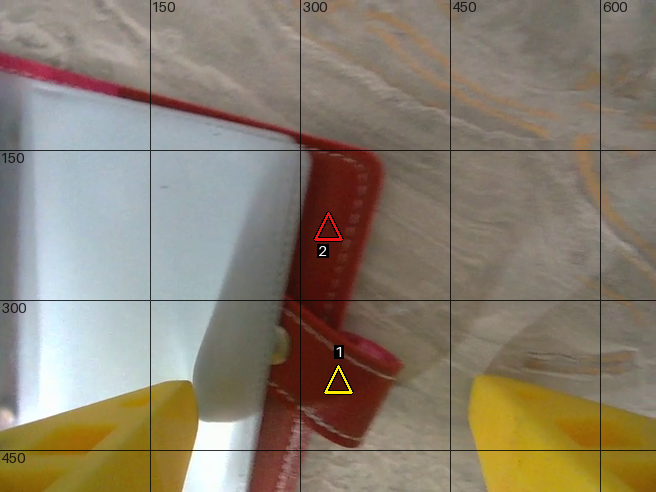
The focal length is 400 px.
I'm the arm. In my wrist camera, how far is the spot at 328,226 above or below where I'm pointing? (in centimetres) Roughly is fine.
Up by 4 centimeters.

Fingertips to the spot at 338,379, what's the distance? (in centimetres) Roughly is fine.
1 centimeter.

